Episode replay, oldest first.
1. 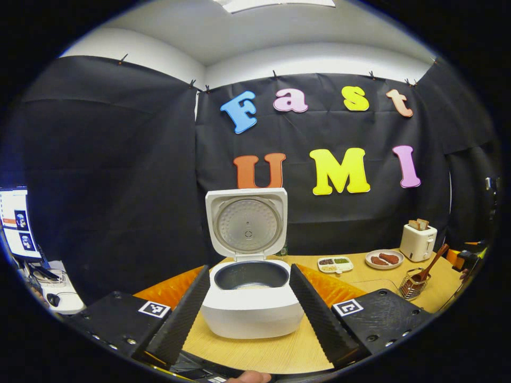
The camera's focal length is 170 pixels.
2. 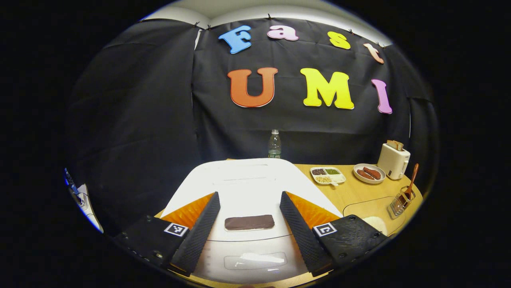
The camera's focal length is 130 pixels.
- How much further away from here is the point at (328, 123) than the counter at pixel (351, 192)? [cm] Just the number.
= 30.9
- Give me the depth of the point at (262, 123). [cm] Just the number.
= 74.4
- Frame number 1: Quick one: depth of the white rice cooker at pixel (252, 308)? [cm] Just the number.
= 21.1
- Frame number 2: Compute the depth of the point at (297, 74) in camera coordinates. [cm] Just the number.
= 63.4
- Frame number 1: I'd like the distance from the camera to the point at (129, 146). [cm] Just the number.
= 66.1
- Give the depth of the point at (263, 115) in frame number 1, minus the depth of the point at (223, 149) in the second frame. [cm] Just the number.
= 16.9
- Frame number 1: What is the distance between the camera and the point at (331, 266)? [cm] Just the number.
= 61.1
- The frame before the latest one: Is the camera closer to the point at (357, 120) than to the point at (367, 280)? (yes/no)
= No
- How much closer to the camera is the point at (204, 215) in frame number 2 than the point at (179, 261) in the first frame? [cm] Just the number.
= 77.5
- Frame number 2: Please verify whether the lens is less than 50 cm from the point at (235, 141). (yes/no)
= No
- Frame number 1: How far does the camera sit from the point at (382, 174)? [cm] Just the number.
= 78.3
